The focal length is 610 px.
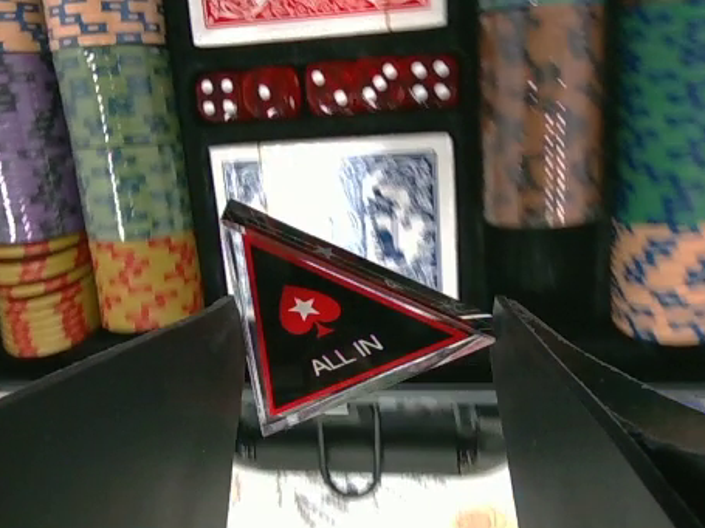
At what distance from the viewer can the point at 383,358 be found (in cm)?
15.0

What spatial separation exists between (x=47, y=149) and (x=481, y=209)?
162 millimetres

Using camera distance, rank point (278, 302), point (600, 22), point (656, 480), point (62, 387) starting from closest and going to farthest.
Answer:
point (656, 480) < point (62, 387) < point (278, 302) < point (600, 22)

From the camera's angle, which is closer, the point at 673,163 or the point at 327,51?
the point at 673,163

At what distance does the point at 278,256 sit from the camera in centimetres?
13.8

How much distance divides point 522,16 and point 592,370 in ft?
0.405

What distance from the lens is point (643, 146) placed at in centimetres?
18.6

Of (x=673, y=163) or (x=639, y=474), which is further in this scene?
(x=673, y=163)

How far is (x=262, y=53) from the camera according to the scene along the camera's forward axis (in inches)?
8.57

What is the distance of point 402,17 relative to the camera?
0.202 metres

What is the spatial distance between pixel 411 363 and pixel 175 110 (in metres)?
0.135

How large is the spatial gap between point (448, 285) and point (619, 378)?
5.24 inches

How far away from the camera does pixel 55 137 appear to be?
22.9 centimetres

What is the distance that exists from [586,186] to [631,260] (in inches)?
1.20

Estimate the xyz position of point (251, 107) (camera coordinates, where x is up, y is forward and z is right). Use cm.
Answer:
(5.7, 22.1, -3.6)

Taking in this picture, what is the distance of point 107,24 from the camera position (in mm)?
200

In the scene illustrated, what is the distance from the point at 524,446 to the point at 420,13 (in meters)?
0.147

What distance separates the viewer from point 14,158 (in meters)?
0.222

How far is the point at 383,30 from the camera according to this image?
20.5 centimetres

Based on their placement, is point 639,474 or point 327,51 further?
point 327,51

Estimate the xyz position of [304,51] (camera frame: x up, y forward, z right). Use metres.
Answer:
(0.076, 0.216, -0.017)

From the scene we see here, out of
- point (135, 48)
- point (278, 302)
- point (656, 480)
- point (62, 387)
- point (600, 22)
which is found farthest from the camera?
point (135, 48)

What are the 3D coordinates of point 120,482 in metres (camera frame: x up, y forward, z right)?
(-0.026, 0.074, -0.028)
